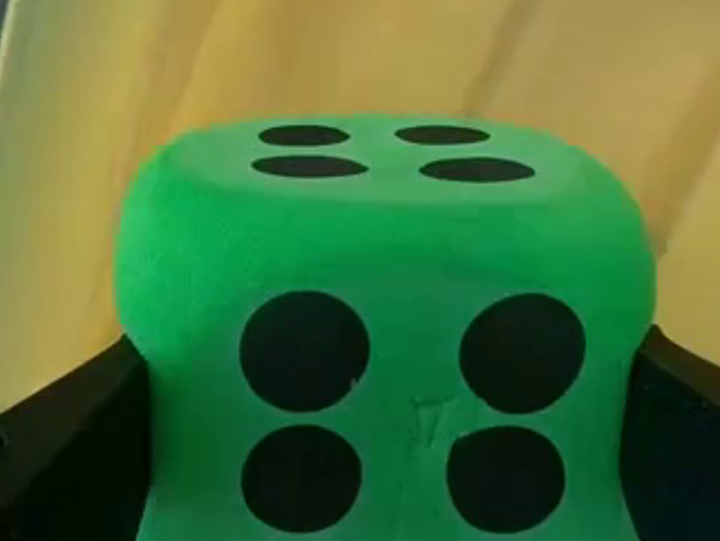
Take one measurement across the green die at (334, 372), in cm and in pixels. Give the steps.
True size ≈ 6.0 cm
Opposite edges: (153, 372), (627, 372)
Apparent size = 627 − 153 = 474 px
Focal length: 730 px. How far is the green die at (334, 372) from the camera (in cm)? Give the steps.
Depth = focal length × true size ÷ apparent size = 730 × 6.0 ÷ 474 = 9.2 cm
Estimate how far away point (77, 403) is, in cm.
8.1
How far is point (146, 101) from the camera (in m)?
0.235
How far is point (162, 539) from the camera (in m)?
0.095
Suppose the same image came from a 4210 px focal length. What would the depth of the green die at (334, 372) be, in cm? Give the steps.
Depth = focal length × true size ÷ apparent size = 4210 × 6.0 ÷ 474 = 53.3 cm
